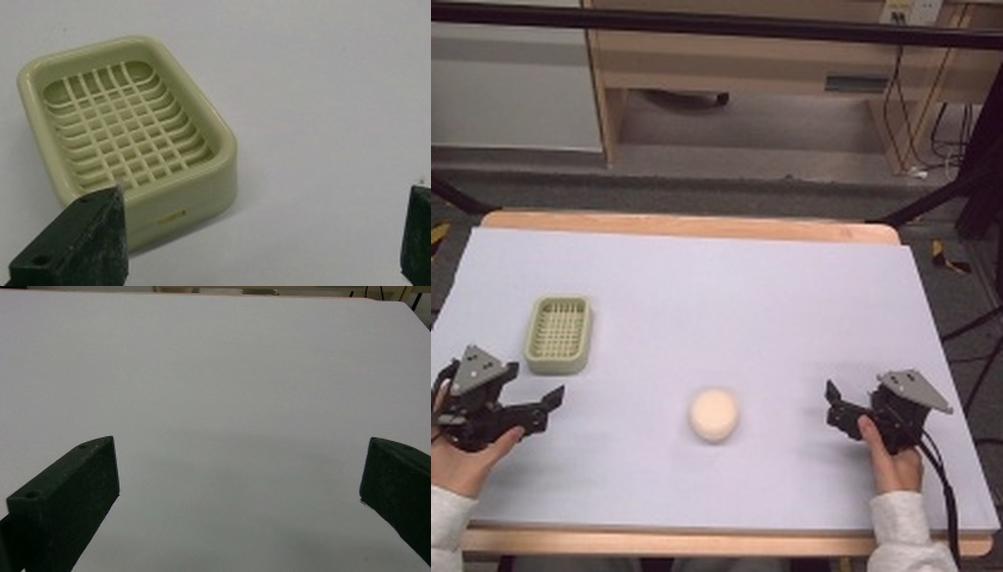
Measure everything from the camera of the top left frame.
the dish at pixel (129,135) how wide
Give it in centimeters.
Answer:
8.4 centimeters
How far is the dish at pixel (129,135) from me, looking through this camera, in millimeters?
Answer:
208 millimeters
